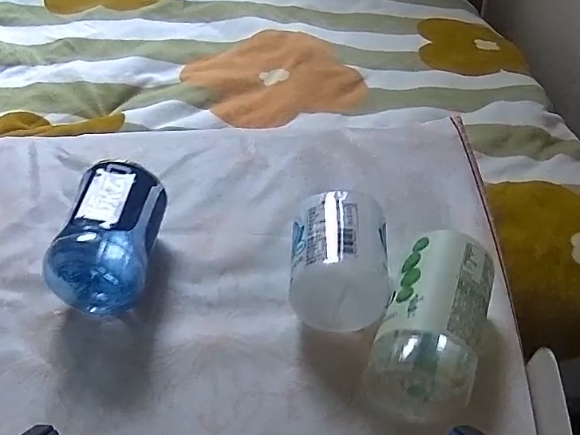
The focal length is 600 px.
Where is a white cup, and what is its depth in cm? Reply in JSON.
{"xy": [341, 287], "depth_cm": 35.0}
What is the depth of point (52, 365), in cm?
35.6
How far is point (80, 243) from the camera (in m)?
0.34
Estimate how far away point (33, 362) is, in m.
0.36
